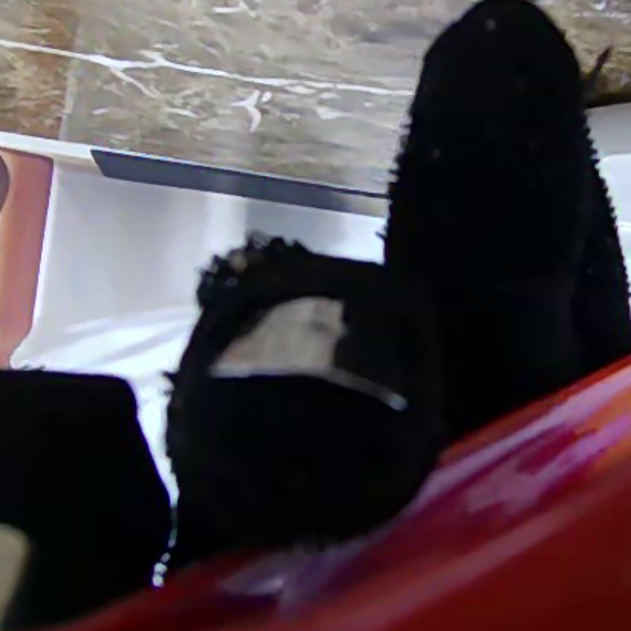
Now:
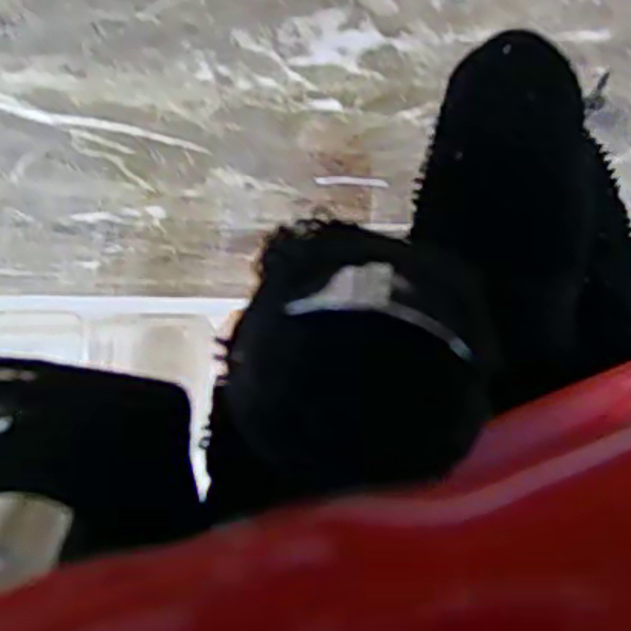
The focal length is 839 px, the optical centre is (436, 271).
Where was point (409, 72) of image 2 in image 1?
out of view
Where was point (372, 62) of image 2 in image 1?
out of view
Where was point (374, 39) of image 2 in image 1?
out of view
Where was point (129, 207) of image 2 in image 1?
out of view
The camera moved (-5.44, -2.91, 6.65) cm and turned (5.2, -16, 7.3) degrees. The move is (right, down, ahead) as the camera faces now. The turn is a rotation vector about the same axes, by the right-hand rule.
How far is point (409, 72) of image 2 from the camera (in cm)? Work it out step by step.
Same point in image 1: out of view, so can't triangulate
Depth by eye ≈ 21.1 cm
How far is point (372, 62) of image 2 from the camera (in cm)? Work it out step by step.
Same point in image 1: out of view, so can't triangulate
Depth by eye ≈ 20.6 cm
